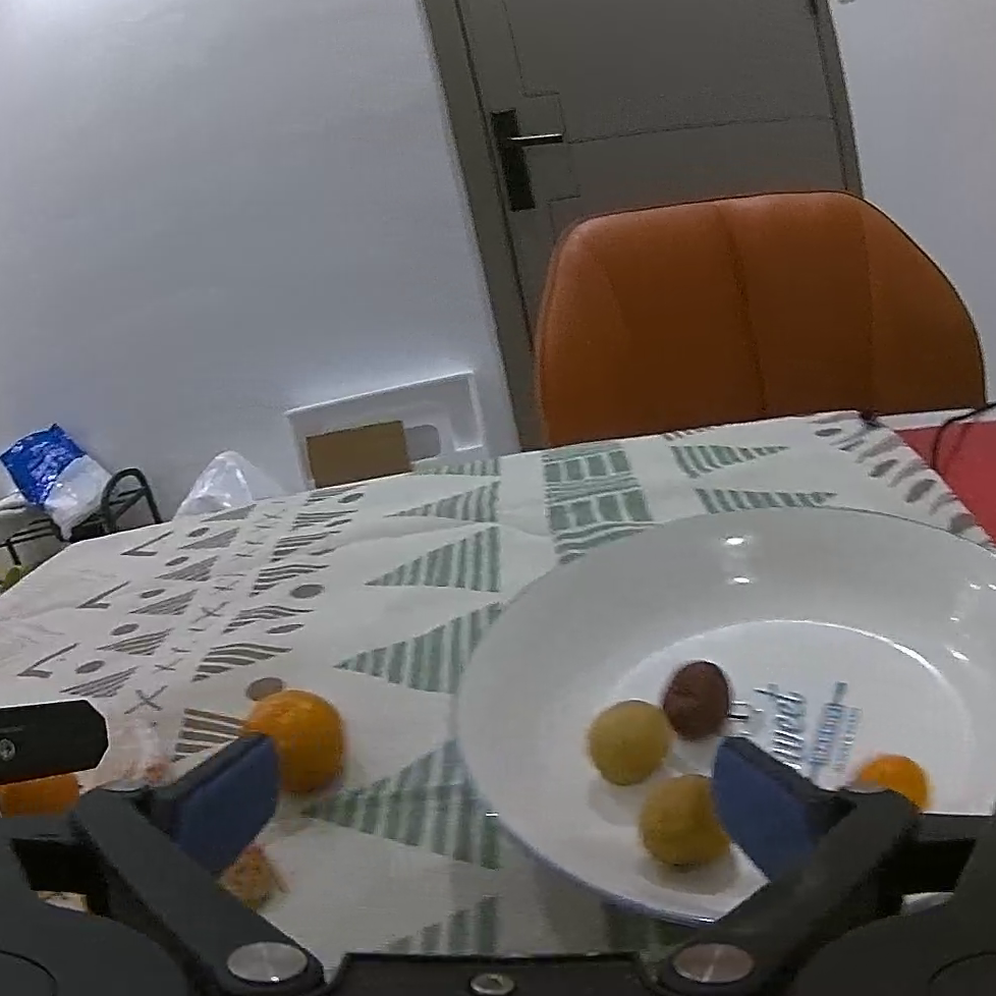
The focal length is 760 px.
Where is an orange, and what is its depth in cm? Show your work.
Position in the image: (303, 727)
Opposite edges: (273, 694), (331, 781)
Size in pixels = sqrt((331 - 273)^2 + (781 - 694)^2) = 105 px
Real size ≈ 3.9 cm
Distance = focal length * real size / size in pixels = 760 * 3.9 / 105 = 28.2 cm
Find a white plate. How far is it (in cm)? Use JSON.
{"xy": [959, 668], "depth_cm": 22.9}
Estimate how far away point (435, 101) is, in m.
1.45
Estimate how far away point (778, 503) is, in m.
0.40
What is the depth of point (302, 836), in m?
0.25
